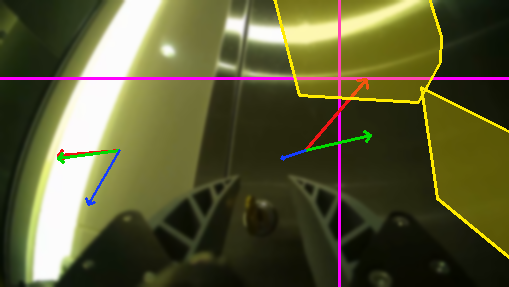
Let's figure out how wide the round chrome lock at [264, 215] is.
~0.9 in
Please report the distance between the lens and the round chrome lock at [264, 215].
~5.3 in
